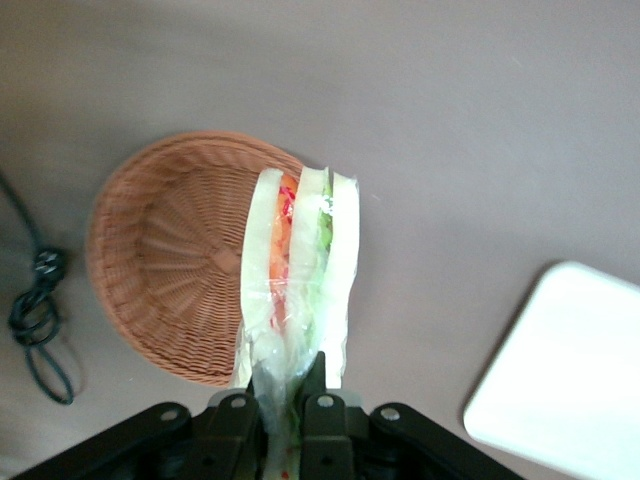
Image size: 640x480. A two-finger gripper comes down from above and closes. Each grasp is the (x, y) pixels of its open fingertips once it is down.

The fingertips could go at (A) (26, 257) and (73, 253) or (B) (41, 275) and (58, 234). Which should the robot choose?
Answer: A

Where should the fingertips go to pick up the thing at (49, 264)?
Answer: [[30, 262], [73, 273]]

